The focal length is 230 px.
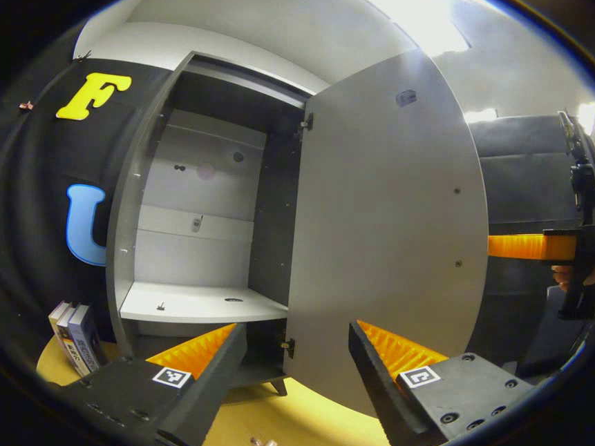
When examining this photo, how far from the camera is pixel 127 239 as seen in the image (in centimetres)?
36.5

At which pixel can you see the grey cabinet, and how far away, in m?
(129,197), 0.330 m

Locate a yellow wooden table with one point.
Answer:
(298, 418)

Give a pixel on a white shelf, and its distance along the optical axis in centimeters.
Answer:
(202, 304), 41.3 centimeters

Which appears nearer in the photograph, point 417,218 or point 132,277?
point 417,218

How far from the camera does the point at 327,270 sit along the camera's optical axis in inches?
15.24

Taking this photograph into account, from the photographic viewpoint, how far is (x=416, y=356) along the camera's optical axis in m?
0.08

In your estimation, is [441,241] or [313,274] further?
[313,274]

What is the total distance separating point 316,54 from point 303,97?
105.2cm

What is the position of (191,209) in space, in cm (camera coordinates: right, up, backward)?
(-32.0, 4.6, -61.4)

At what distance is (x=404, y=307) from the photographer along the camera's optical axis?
0.848 ft

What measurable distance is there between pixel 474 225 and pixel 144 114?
3.524 ft

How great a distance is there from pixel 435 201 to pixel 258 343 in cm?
59.4

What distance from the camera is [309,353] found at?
37.9 cm

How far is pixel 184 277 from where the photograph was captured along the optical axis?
583 mm

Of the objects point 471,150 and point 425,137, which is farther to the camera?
point 425,137

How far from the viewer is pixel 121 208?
274 millimetres

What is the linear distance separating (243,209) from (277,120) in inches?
13.63

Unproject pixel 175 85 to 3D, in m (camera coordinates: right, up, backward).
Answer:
(-0.286, 0.364, -0.362)

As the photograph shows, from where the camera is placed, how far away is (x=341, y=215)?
382 mm
